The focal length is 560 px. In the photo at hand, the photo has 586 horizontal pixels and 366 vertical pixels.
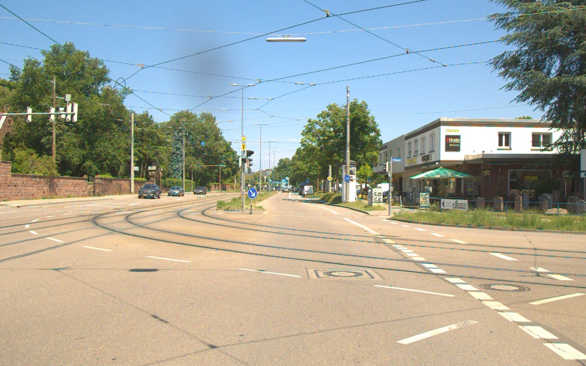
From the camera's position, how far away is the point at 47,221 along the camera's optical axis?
22.8m

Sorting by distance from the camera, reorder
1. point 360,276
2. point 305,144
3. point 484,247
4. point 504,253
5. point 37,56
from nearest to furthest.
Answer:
point 360,276
point 504,253
point 484,247
point 305,144
point 37,56

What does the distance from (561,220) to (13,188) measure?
3798 cm

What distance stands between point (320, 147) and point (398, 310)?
55.0 meters

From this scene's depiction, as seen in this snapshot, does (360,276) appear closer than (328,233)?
Yes

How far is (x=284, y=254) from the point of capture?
1250 cm

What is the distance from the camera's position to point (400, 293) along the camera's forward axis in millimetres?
7740

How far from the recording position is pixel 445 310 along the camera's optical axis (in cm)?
689

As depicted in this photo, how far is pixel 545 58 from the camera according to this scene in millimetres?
34206

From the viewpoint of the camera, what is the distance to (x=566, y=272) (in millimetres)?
10408

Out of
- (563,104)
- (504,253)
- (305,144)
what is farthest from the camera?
(305,144)

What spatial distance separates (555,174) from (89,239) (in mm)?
33622

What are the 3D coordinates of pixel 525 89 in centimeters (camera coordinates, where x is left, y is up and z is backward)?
(-1384, 535, -3281)

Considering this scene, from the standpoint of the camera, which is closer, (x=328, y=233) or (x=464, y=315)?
(x=464, y=315)

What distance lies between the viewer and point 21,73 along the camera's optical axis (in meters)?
79.2

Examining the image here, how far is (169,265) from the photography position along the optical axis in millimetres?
10182

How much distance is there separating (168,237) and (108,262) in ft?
18.9

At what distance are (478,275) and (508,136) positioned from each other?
38.8m

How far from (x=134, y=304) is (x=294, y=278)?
2.89 m

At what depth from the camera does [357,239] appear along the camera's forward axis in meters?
16.6

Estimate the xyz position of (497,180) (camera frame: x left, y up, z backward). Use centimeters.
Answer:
(-1572, 18, -4235)

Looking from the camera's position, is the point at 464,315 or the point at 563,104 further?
the point at 563,104

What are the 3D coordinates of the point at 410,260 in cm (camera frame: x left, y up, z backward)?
(-251, -158, -1183)
